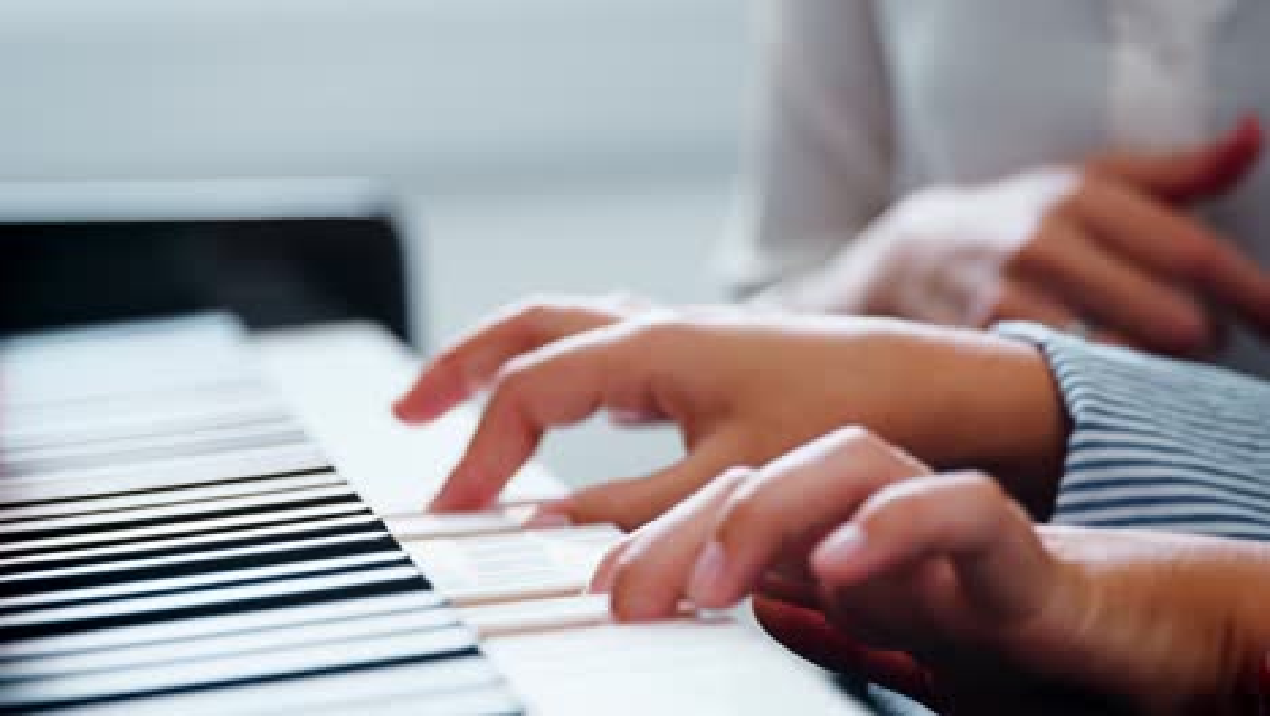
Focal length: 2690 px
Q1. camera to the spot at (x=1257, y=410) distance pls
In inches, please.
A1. 30.3 inches

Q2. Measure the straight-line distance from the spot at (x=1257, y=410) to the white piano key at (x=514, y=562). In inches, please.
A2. 9.5 inches

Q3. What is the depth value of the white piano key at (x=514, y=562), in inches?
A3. 25.7 inches

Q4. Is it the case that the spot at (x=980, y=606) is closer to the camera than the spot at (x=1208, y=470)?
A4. Yes

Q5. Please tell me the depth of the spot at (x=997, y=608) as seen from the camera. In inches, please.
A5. 22.9 inches

